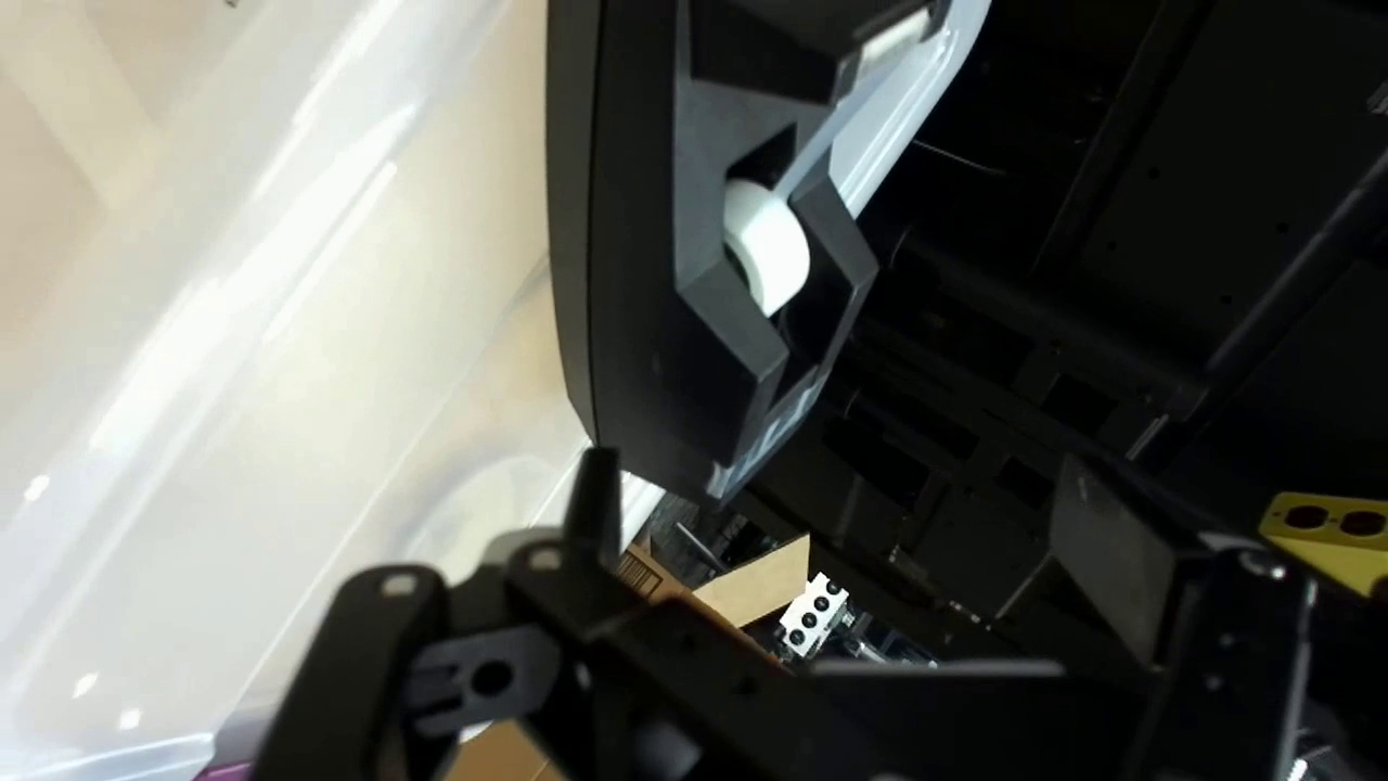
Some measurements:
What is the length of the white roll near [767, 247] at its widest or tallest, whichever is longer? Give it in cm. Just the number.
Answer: 3.5
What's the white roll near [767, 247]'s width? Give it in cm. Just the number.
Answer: 1.9
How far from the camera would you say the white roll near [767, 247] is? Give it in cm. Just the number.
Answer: 19.5
